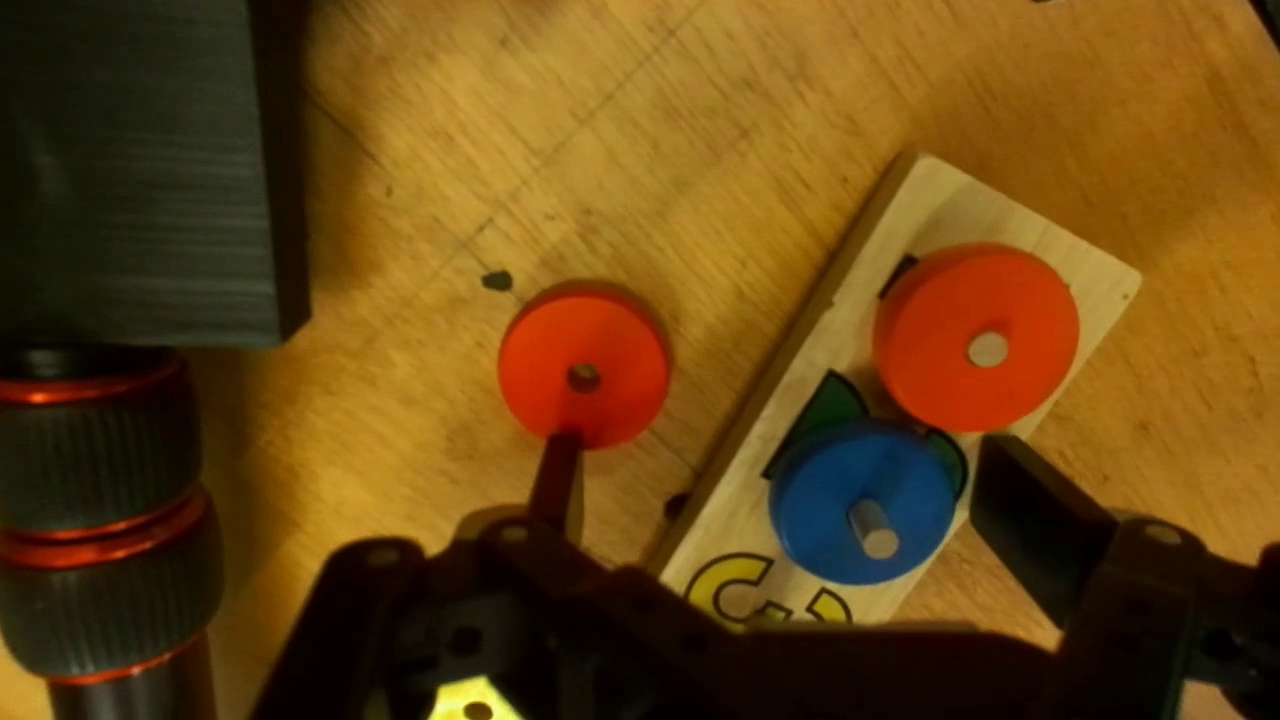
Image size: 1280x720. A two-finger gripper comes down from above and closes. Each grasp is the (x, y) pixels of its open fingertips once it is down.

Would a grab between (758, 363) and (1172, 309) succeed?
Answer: Yes

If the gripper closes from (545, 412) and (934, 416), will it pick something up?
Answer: No

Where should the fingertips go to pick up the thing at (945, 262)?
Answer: [[770, 568], [1081, 249]]

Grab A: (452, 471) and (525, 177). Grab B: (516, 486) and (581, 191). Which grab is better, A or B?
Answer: B

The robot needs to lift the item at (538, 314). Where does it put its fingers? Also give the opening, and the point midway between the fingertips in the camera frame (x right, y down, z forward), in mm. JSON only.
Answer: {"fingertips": [[557, 518], [632, 173]], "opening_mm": 81, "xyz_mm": [-11, -1, 159]}

